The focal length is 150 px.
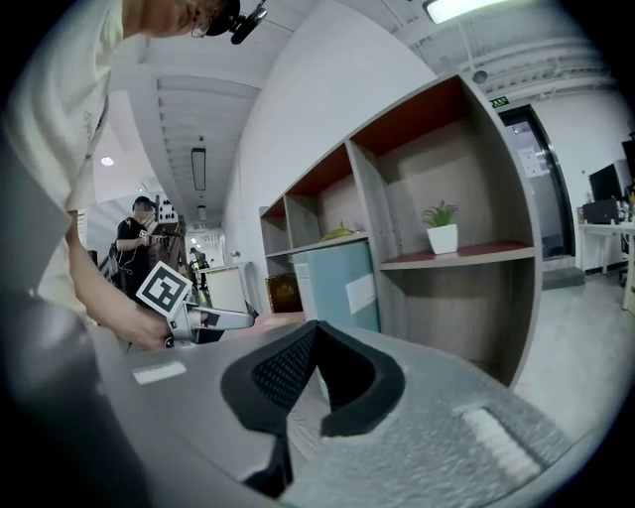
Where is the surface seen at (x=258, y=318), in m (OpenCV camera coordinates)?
(-0.261, 0.312, 0.605)

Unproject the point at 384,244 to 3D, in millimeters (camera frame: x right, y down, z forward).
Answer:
(138, -9, 293)

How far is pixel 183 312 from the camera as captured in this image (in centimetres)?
16.2

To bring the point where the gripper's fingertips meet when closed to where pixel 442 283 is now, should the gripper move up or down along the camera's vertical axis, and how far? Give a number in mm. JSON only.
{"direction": "down", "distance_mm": 26}

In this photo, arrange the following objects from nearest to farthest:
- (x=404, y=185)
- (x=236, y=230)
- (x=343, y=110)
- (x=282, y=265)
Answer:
(x=404, y=185) < (x=343, y=110) < (x=282, y=265) < (x=236, y=230)

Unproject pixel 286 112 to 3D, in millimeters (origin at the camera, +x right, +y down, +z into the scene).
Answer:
(-189, -829, 716)

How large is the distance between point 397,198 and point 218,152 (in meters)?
2.806

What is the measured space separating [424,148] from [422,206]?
0.140 m

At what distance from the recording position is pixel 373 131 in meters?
0.254

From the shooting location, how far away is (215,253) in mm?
3661

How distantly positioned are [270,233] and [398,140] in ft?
2.258

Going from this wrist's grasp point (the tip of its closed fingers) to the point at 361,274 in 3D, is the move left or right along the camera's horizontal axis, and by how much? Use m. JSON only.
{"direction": "right", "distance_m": 0.087}

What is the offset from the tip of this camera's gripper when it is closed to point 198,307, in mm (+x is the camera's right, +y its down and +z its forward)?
(-175, 37, 80)

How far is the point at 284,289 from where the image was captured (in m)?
0.739

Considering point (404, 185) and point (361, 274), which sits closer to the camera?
point (361, 274)

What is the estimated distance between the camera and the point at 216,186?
286.0 centimetres

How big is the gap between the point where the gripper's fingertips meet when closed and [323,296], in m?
0.111

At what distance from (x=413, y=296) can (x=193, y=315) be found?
45.9cm

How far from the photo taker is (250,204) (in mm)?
1417

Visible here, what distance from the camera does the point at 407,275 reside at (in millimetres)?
345

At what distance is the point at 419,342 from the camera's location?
0.321 meters

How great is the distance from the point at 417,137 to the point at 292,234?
1.509ft

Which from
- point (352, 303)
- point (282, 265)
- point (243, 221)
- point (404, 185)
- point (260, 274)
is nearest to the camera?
point (352, 303)

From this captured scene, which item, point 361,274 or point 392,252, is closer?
point 361,274

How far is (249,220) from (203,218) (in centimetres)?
299.3

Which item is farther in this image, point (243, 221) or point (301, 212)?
point (243, 221)

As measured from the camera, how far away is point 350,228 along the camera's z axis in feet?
1.558
